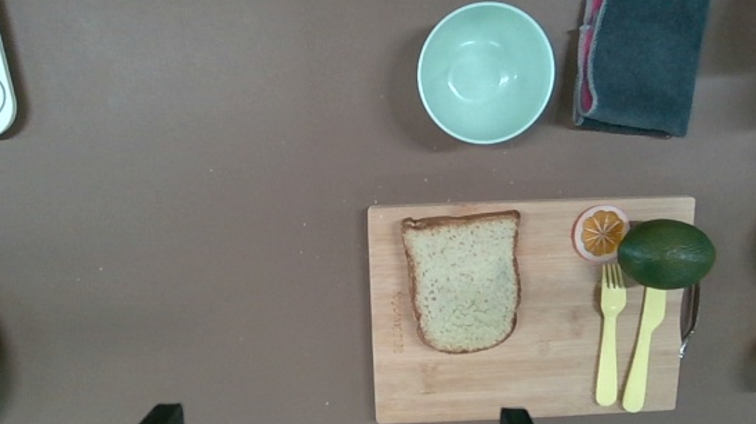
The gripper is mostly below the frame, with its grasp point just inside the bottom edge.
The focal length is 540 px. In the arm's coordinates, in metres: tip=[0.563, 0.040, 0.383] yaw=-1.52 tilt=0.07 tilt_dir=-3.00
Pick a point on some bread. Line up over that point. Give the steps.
Bread: at (459, 257)
Spot straight below the gripper: (364, 215)
Gap right in the picture: about 0.095 m
Gap up in the picture: about -0.042 m
Picture right, in the arm's axes = (cos(yaw), sin(yaw)) = (cos(-1.52), sin(-1.52)) = (0.051, -0.999)
Picture up, in the arm's axes = (-sin(yaw), cos(yaw)) = (0.999, 0.051)
Move = gap right * picture right + gap up * picture up = 0.095 * (0.051, -0.999) + (-0.042) * (0.999, 0.051) = (-0.037, -0.097) m
Goal = tip + move = (0.563, 0.040) + (-0.037, -0.097) = (0.526, -0.057) m
Distance to move = sqrt((-0.037)^2 + (-0.097)^2) = 0.104 m
Lined up before the move (within 0.02 m)? 0.104 >= 0.02, so no
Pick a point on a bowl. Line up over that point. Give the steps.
Bowl: at (487, 57)
Spot straight below the gripper: (364, 215)
Gap right in the picture: about 0.117 m
Gap up in the picture: about 0.150 m
Picture right, in the arm's axes = (cos(yaw), sin(yaw)) = (cos(-1.52), sin(-1.52)) = (0.051, -0.999)
Picture up, in the arm's axes = (-sin(yaw), cos(yaw)) = (0.999, 0.051)
Move = gap right * picture right + gap up * picture up = 0.117 * (0.051, -0.999) + 0.150 * (0.999, 0.051) = (0.156, -0.109) m
Goal = tip + move = (0.563, 0.040) + (0.156, -0.109) = (0.719, -0.069) m
Distance to move = sqrt(0.156^2 + (-0.109)^2) = 0.190 m
Lined up before the move (within 0.02 m)? 0.190 >= 0.02, so no
